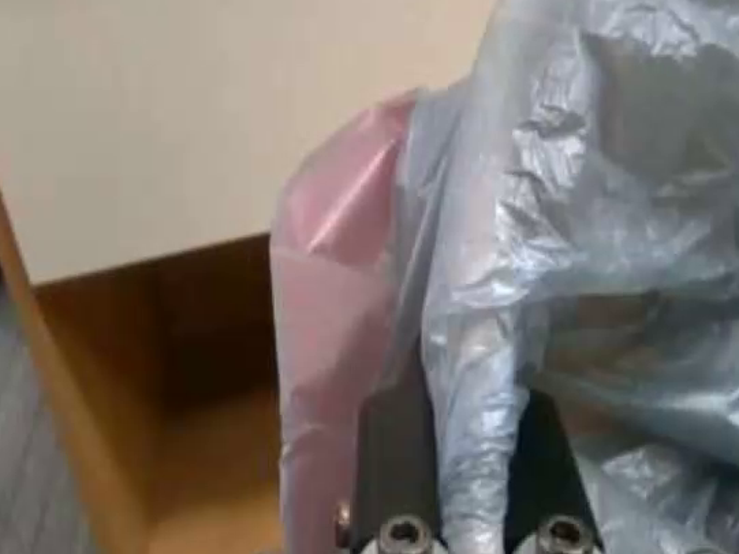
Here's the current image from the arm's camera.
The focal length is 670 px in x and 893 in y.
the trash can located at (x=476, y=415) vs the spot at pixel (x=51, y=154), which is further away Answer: I think the spot at pixel (x=51, y=154).
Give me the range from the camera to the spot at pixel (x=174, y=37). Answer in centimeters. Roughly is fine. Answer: Estimated at 33 cm.
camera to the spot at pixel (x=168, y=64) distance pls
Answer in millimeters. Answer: Close to 336 mm.
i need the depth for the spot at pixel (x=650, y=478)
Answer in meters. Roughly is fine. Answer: It's about 0.14 m away.
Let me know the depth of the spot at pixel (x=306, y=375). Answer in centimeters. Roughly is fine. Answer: 14 cm from the camera.
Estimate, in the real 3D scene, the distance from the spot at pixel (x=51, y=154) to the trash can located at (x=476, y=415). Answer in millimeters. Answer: I'd say 305 mm.
